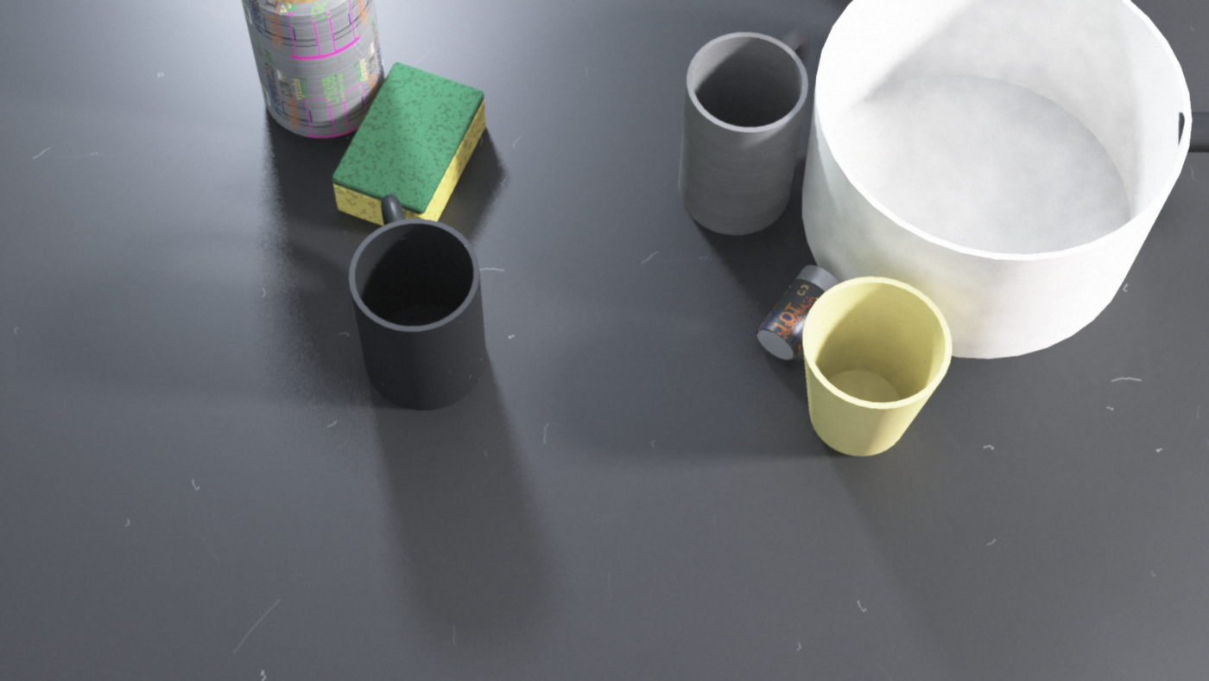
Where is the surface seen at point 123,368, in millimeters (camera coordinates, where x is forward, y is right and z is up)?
(1165, -268, -16)

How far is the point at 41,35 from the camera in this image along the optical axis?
1271 millimetres

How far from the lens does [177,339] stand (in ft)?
3.853

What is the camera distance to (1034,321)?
3.735ft

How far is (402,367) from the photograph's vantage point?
111.1 centimetres

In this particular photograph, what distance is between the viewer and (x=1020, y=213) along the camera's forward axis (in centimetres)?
121.5

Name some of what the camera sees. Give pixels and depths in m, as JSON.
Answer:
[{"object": "cup", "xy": [871, 362], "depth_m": 1.158}, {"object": "mug", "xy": [736, 159], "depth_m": 1.141}]

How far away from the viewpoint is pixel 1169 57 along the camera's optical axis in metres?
1.133

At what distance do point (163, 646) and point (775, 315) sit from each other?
37.4 cm

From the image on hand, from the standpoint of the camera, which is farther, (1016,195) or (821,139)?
(1016,195)

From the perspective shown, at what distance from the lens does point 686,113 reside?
1.146 metres

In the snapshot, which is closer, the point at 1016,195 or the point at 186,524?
the point at 186,524

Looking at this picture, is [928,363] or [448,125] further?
[448,125]

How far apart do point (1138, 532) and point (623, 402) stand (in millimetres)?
288

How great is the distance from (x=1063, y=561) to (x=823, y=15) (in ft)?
1.231

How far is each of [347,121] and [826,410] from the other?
33.7cm

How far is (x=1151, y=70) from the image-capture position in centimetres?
115.7

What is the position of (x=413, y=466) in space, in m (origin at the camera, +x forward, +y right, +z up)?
(1.140, -0.104, -0.068)
